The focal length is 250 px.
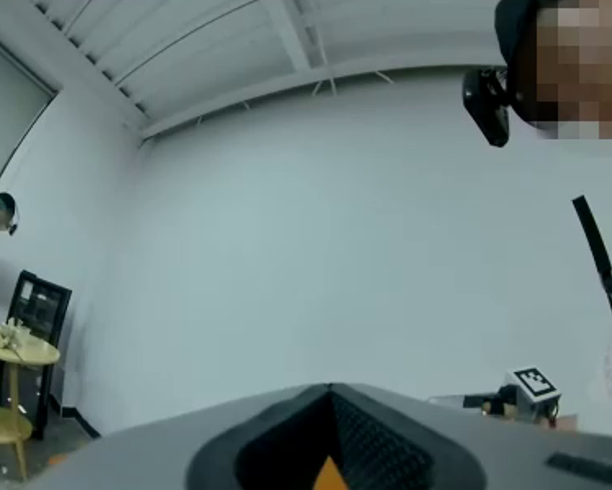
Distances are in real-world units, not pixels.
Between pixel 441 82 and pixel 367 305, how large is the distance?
148.0 centimetres

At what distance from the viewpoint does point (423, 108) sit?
4.137 feet

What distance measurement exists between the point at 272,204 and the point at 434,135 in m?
0.94

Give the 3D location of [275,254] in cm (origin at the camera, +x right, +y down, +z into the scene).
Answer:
(-14.5, 4.6, 117.3)

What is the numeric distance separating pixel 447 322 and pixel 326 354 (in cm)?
47.5

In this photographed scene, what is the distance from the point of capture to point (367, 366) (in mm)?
818

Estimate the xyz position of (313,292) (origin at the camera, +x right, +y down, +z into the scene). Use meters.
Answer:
(0.030, 0.201, 1.025)

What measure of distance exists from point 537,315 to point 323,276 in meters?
0.87

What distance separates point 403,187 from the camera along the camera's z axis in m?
1.09

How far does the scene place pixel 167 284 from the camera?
1361 millimetres

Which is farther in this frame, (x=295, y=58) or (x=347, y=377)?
(x=295, y=58)

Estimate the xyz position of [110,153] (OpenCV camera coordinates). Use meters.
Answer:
(-1.823, -0.882, 1.941)

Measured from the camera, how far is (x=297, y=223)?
1207 millimetres

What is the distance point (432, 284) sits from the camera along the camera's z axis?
864 mm

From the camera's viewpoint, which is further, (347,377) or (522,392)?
(347,377)

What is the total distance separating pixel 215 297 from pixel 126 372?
2.678ft

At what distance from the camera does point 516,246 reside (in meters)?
0.80

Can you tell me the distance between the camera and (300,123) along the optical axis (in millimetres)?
1544

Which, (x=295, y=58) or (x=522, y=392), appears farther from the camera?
(x=295, y=58)

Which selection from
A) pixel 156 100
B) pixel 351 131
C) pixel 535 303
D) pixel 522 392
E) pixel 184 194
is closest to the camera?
pixel 522 392

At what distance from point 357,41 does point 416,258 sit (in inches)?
56.69

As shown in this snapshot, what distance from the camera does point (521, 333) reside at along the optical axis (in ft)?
2.18

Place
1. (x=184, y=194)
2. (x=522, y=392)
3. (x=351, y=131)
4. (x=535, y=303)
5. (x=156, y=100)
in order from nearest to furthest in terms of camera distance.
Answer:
(x=522, y=392), (x=535, y=303), (x=351, y=131), (x=184, y=194), (x=156, y=100)
